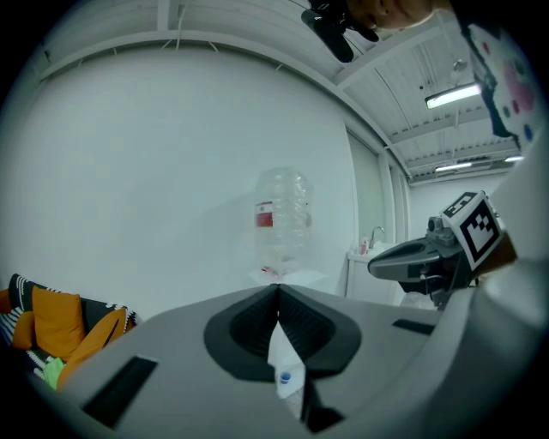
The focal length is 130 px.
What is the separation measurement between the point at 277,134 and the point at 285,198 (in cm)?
61.4

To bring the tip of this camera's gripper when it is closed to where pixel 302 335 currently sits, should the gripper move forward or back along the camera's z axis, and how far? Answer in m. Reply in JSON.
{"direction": "back", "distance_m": 0.044}

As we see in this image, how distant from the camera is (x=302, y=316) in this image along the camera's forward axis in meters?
0.068

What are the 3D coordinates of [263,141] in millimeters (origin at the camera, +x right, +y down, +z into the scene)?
(-69, -513, 770)

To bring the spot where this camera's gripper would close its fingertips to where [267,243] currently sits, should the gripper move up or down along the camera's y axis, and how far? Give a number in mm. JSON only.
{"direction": "down", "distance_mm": 45}

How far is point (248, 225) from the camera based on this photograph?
2.304 ft

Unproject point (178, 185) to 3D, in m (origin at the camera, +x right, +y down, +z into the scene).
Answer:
(-0.471, -0.166, 0.543)

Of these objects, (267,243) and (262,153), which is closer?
(267,243)

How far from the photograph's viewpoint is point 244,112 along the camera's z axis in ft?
2.342

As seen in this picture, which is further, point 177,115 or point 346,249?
point 346,249

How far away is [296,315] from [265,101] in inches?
47.65

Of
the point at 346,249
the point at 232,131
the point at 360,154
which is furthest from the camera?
the point at 360,154

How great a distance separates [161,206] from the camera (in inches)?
19.74

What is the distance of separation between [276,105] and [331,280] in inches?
60.56

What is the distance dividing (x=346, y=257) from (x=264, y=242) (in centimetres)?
100.1

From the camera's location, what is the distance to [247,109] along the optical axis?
723 mm

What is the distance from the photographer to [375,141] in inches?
73.36

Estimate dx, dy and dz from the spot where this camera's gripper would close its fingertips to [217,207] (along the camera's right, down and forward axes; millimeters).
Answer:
(-300, -116, 520)

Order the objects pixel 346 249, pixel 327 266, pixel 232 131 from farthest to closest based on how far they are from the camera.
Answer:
pixel 346 249
pixel 327 266
pixel 232 131

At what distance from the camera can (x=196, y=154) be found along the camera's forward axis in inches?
22.91

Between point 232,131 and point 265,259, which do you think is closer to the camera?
point 265,259

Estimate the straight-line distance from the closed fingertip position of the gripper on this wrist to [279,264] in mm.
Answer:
409

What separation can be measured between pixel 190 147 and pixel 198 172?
15.5cm

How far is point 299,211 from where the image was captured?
1.692 feet

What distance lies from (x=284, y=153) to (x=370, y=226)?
174.1 centimetres

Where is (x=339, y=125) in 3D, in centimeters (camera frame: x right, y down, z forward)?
(77.0, -111.3, 124.1)

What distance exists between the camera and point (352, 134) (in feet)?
5.608
